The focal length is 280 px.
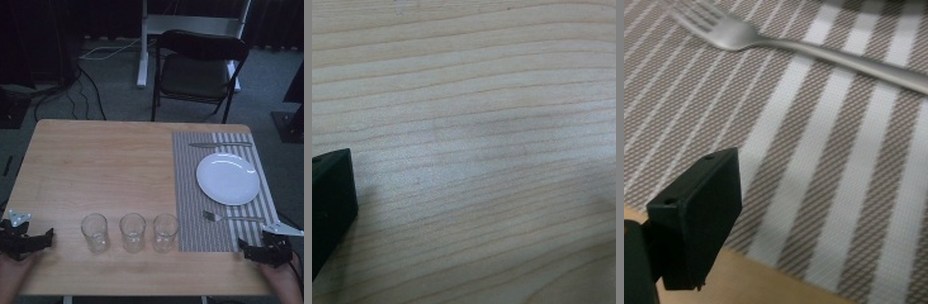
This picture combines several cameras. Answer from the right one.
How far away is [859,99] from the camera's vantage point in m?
0.12

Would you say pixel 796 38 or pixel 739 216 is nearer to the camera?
pixel 739 216

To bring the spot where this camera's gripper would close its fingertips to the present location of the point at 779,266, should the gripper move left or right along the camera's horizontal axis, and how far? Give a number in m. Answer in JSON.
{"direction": "left", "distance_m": 0.025}

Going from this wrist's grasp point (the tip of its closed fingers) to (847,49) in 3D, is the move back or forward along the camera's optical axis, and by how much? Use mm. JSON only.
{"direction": "forward", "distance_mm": 31}

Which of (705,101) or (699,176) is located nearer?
(699,176)

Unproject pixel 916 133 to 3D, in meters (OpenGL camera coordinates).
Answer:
(0.061, 0.008, -0.112)

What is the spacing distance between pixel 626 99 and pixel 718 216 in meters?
0.10

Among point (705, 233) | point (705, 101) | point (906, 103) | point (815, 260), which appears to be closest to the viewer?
point (705, 233)

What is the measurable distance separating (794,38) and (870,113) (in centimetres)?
6.3

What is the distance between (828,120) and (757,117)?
0.109 feet

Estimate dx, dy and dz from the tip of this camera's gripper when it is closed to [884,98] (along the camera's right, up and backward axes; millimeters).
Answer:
(24, 32, -13)

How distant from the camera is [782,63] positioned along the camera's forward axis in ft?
0.47

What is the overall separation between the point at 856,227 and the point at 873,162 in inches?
1.09

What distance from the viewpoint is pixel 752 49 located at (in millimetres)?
152

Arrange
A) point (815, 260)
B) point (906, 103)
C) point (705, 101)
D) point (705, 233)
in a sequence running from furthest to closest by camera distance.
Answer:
point (705, 101)
point (906, 103)
point (815, 260)
point (705, 233)

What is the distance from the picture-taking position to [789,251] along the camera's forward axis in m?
0.10

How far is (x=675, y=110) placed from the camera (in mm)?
142

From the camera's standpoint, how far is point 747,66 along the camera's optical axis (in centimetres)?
14.7

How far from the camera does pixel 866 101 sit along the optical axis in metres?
0.12

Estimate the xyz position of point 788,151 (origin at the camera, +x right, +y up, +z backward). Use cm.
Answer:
(0.6, 0.0, -12.0)

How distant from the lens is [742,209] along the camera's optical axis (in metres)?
0.11

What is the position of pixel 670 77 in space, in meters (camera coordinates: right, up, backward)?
(-0.054, 0.039, -0.153)

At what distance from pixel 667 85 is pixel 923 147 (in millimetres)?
128

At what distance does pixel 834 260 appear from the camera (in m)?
0.10

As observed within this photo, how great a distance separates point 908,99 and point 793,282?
0.304 ft

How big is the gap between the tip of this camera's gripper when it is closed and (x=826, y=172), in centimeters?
0.7

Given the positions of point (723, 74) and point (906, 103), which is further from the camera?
point (723, 74)
